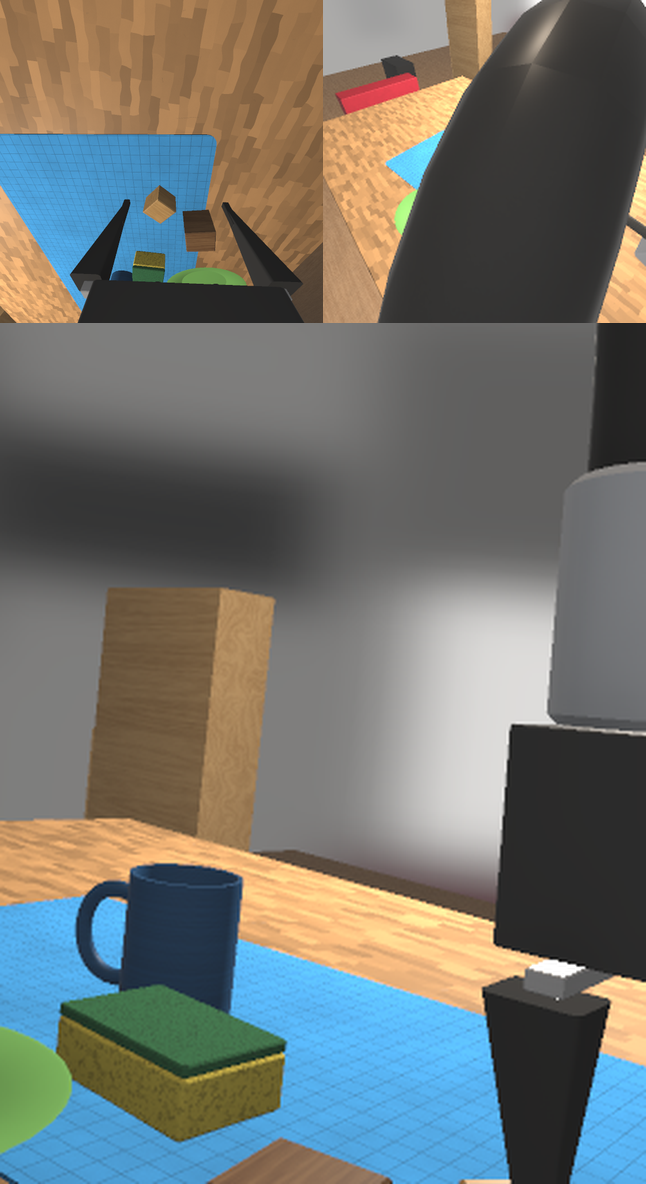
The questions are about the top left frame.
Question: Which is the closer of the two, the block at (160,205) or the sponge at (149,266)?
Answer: the block

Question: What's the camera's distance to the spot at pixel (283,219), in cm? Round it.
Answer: ~25 centimetres

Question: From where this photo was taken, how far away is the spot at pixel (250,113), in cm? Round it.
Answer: ~17 centimetres

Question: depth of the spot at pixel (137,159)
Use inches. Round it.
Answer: ~8 inches

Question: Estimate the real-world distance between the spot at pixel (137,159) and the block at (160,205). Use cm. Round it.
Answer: ~7 centimetres

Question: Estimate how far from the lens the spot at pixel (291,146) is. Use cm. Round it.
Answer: ~19 centimetres

